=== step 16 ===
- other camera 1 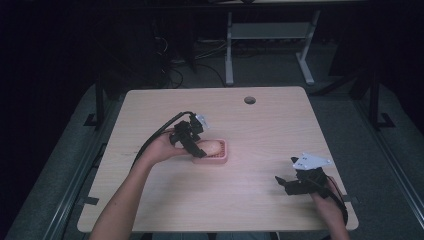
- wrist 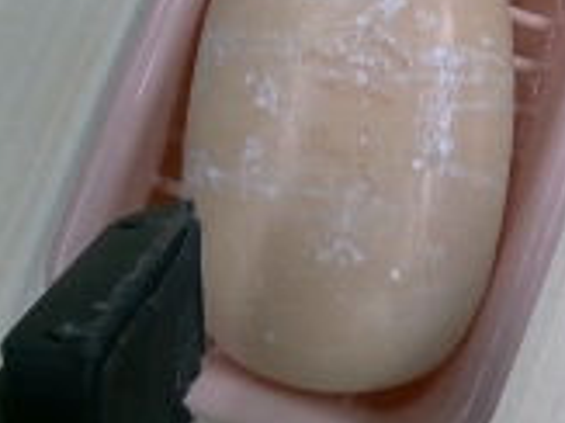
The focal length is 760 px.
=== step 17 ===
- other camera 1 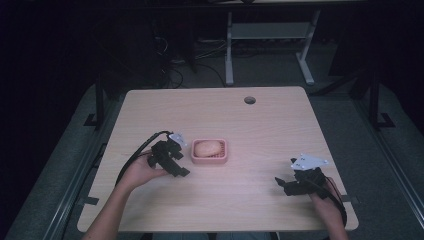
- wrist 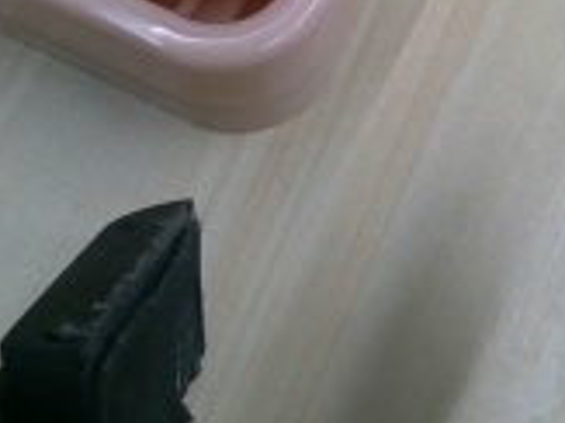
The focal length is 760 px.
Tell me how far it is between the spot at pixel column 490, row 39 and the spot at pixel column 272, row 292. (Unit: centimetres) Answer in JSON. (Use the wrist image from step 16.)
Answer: {"answer_cm": 5.8}
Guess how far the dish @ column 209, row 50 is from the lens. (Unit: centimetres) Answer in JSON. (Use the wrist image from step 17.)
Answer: {"answer_cm": 12.0}
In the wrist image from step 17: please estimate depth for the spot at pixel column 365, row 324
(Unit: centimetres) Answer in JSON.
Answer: {"answer_cm": 14.5}
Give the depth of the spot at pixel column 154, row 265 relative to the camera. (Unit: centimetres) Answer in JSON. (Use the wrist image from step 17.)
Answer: {"answer_cm": 8.3}
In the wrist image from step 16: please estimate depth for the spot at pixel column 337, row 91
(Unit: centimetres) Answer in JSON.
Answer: {"answer_cm": 12.6}
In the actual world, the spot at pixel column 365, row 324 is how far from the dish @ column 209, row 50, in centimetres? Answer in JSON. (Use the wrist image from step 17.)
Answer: {"answer_cm": 6.0}
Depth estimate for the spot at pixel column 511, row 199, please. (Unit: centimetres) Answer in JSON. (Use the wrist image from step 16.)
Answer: {"answer_cm": 13.9}
